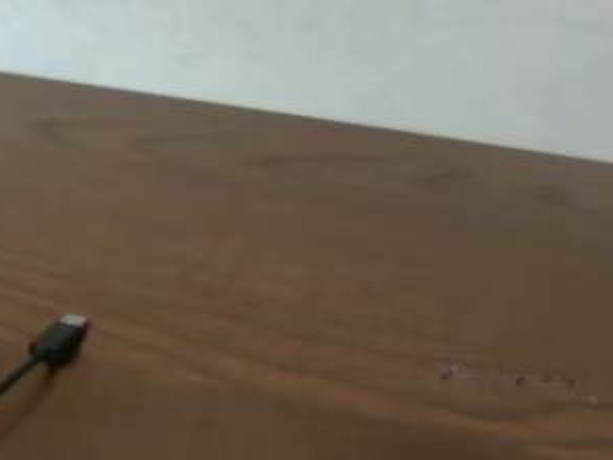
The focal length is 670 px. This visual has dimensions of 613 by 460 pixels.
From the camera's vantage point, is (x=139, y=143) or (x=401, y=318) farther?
(x=139, y=143)

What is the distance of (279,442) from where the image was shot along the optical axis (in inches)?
12.00

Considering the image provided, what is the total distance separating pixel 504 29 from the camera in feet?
1.801

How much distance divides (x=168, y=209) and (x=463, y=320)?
0.213 meters

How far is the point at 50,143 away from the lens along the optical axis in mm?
538

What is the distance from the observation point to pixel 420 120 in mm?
599

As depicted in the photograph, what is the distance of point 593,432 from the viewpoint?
1.059 feet

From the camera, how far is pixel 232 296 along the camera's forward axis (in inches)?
15.37

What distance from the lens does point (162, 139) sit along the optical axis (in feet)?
1.826

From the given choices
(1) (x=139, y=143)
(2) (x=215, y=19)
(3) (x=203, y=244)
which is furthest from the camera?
(2) (x=215, y=19)

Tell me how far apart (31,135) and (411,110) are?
32.5 cm

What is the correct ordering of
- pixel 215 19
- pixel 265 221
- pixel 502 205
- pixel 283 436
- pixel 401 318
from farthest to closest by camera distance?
1. pixel 215 19
2. pixel 502 205
3. pixel 265 221
4. pixel 401 318
5. pixel 283 436

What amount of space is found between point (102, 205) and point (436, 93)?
30.0 cm

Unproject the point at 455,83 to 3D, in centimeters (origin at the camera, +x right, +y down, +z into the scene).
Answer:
(12.8, -12.6, 57.8)

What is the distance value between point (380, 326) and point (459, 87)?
0.282 meters

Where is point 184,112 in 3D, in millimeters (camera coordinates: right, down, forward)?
(-111, -107, 605)

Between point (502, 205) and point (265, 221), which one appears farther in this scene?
point (502, 205)

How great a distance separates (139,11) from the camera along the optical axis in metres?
0.600

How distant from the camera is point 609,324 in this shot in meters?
0.393

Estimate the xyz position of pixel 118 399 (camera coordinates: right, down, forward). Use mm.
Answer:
(-90, 81, 319)

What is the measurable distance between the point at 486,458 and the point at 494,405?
3.5cm

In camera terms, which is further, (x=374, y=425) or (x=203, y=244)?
(x=203, y=244)
